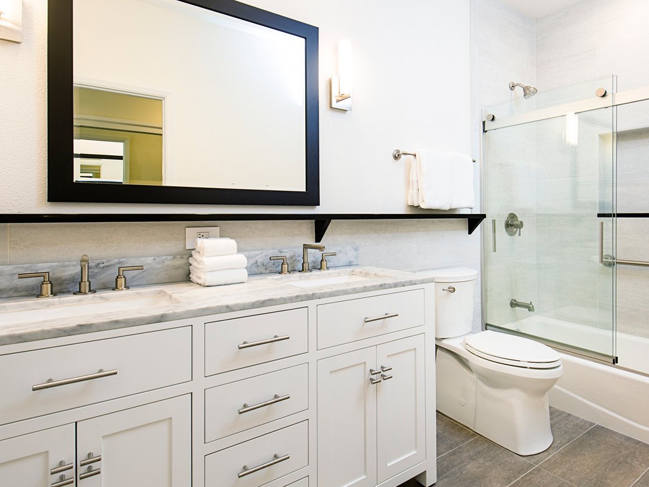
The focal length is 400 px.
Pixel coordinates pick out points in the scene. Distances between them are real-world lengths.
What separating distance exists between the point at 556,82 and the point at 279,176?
2.38 meters

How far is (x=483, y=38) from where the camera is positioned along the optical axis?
259cm

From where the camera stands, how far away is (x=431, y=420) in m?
1.60

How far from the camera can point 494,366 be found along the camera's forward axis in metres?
1.81

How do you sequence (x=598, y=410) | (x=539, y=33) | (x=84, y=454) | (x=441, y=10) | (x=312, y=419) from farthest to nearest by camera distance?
(x=539, y=33) → (x=441, y=10) → (x=598, y=410) → (x=312, y=419) → (x=84, y=454)

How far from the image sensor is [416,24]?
2.23m

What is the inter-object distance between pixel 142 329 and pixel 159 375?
0.43 feet

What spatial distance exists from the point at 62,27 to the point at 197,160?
1.87ft

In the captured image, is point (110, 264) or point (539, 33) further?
point (539, 33)

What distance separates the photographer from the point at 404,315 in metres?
1.53

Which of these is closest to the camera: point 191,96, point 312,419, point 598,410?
point 312,419

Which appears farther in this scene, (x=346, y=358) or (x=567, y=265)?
(x=567, y=265)

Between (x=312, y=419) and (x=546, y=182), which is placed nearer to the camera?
(x=312, y=419)

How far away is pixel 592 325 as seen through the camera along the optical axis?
2.07m

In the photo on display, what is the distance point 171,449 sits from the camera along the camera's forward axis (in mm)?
1089

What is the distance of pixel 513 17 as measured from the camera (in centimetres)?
280

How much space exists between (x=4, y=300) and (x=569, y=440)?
2.36 meters

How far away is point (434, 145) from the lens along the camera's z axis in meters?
2.31

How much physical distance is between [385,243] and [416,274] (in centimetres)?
54

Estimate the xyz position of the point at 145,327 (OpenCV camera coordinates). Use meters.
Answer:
(-0.44, 0.21, 1.06)

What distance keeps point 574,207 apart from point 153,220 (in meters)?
2.09

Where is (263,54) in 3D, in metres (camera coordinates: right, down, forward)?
(-0.26, -0.81, 1.76)

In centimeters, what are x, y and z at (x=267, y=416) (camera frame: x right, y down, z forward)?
(-17, 52, 123)
